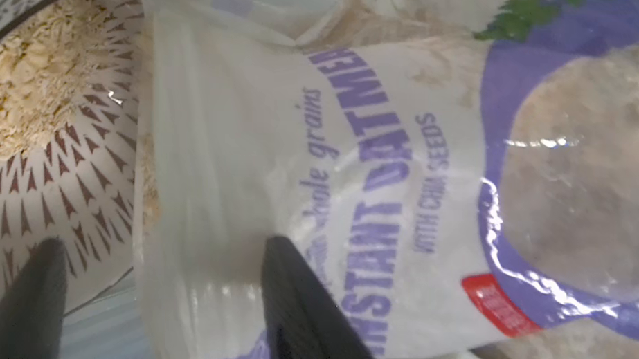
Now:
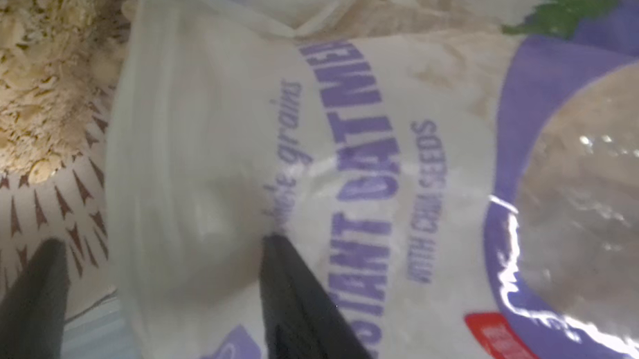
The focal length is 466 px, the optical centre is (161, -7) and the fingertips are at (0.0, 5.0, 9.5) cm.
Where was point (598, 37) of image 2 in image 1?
[546, 40]
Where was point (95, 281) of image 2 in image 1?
[98, 277]
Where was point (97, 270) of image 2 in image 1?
[101, 265]
